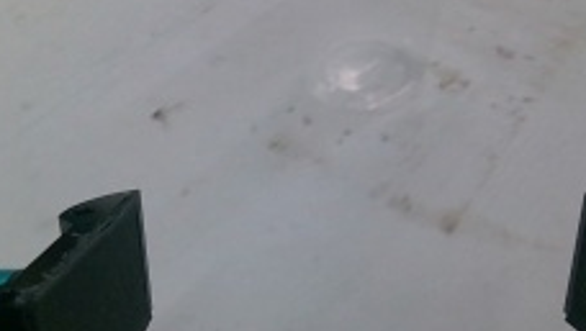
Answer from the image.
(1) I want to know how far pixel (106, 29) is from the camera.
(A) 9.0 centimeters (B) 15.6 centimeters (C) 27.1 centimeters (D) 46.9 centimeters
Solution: C
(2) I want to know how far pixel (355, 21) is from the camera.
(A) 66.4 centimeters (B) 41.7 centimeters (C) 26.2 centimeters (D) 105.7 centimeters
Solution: C
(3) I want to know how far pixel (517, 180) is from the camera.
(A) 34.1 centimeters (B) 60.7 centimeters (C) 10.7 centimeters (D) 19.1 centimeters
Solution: D
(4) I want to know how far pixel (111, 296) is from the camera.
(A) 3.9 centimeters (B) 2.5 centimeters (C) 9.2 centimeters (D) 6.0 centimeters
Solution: C
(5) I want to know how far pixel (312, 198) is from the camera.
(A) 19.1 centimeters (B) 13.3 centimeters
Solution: A
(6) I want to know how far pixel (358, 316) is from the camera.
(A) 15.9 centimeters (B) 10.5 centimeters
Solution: A
